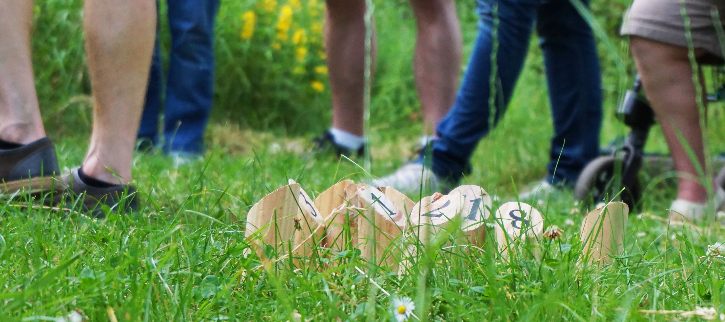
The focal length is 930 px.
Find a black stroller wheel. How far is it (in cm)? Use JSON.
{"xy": [604, 183], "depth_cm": 220.2}
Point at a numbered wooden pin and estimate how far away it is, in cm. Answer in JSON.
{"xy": [379, 227], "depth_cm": 137.4}
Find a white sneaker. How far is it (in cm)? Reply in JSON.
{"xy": [410, 179], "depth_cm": 224.0}
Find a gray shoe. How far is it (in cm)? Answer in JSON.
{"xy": [99, 196], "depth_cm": 163.6}
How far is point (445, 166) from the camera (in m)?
2.29
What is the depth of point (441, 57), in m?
2.55
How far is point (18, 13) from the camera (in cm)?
164.0
